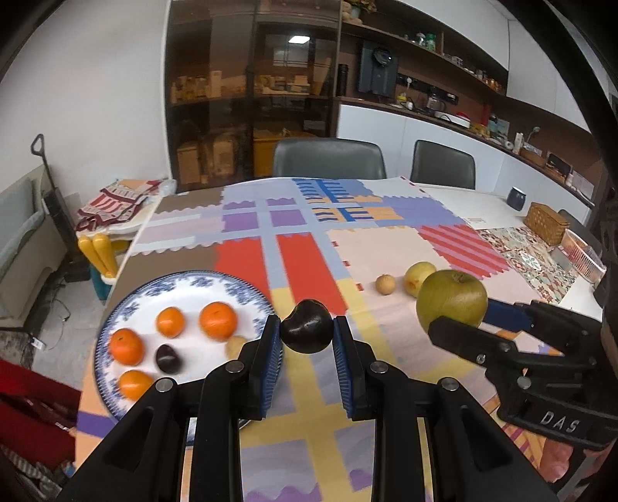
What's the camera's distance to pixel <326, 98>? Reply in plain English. Relative to the camera, pixel <326, 98> sits at a depth of 99.4 cm.
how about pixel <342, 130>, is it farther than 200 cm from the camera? No.
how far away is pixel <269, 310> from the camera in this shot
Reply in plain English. Seen from the camera, pixel <269, 310> lies at a depth of 25.1 cm.
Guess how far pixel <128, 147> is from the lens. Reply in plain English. The image puts pixel <128, 147> at a depth of 106.1 cm.
